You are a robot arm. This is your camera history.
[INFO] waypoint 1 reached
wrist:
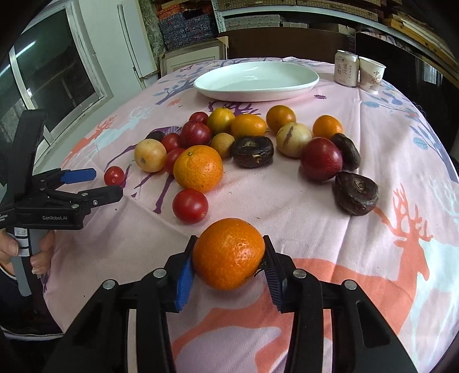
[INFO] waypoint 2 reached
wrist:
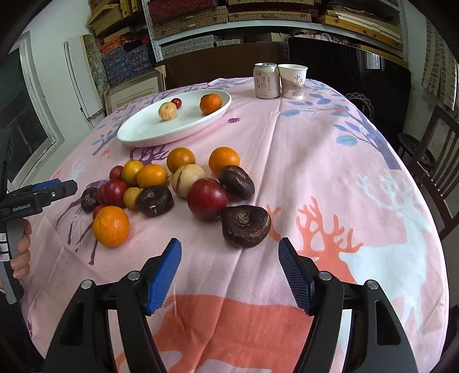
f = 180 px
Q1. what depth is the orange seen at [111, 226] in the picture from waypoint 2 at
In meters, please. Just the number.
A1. 0.150

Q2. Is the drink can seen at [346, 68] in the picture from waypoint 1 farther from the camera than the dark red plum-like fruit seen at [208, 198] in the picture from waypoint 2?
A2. yes

